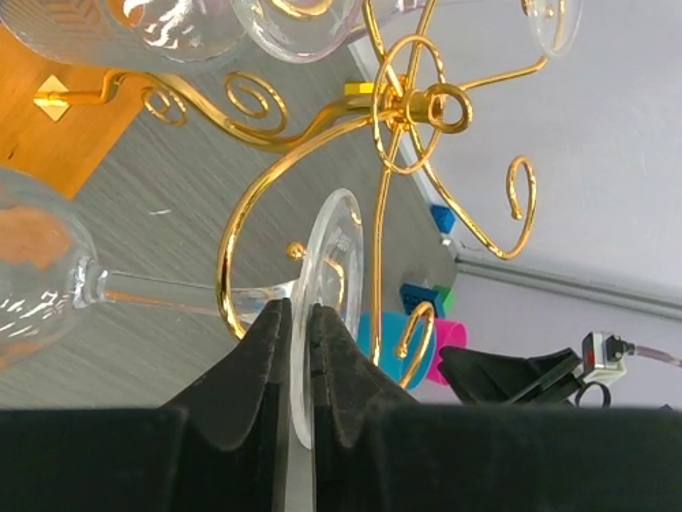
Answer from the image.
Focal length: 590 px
In camera coordinates, the spot at pixel (577, 62) has a depth of 65 cm.
The depth at the spot at pixel (262, 230) is 67 cm.
From the viewpoint, the spot at pixel (458, 178) is farther than the spot at pixel (595, 15) by approximately 36 cm.
In camera coordinates, the spot at pixel (555, 182) has a depth of 86 cm.
Out of the spot at pixel (411, 376) and the spot at pixel (566, 321), closest to the camera is the spot at pixel (411, 376).
